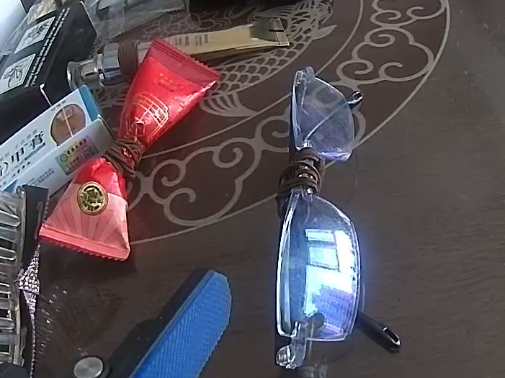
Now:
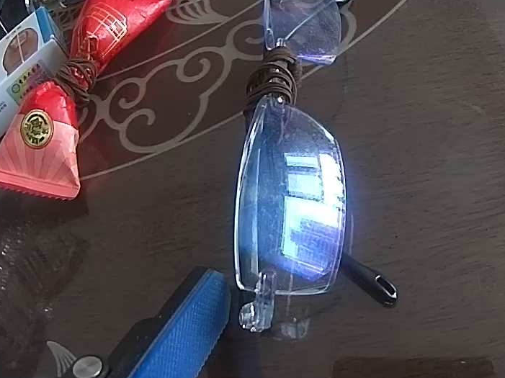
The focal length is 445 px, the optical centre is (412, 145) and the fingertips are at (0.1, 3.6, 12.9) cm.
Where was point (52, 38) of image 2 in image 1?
[99, 117]
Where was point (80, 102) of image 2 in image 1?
[127, 177]
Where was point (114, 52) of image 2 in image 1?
[157, 136]
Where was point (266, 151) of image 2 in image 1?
[295, 230]
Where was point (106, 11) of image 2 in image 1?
[150, 99]
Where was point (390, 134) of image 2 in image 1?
[394, 218]
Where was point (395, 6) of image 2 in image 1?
[397, 108]
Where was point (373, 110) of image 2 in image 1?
[380, 198]
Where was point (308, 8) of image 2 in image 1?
[325, 108]
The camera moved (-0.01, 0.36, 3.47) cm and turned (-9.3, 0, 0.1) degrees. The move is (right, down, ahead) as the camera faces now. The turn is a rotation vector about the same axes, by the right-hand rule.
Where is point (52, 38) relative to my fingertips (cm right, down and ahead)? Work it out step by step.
Same point in image 1: (99, 117)
Lens distortion: too large to triangulate
Depth ~ 13.9 cm
Right of the camera ~ -15.3 cm
Down from the camera ~ -4.5 cm
From the fingertips = (right, down, depth) - fingertips = (-15.3, -4.5, 13.9) - (0.1, 3.6, 12.9) = (-15.4, -8.1, 1.0) cm
Would closing now pinch that exact spot? no
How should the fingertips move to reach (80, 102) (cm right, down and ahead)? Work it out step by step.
Same point in image 1: (127, 177)
Lens distortion: too large to triangulate
Depth ~ 13.7 cm
Right of the camera ~ -13.0 cm
Down from the camera ~ -1.7 cm
From the fingertips = (right, down, depth) - fingertips = (-13.0, -1.7, 13.7) - (0.1, 3.6, 12.9) = (-13.1, -5.3, 0.8) cm
Would closing now pinch that exact spot? no
